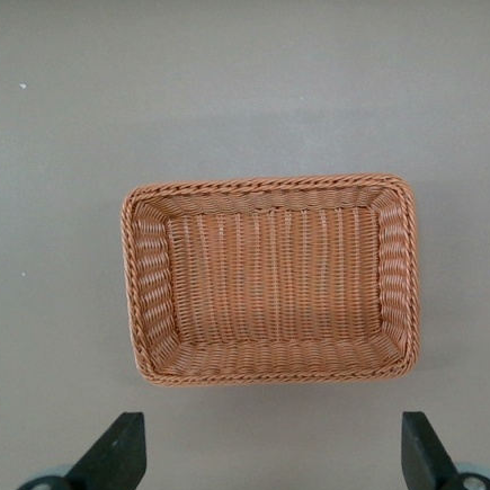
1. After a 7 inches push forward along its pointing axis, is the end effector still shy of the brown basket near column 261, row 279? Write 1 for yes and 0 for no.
1
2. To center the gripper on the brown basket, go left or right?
Left
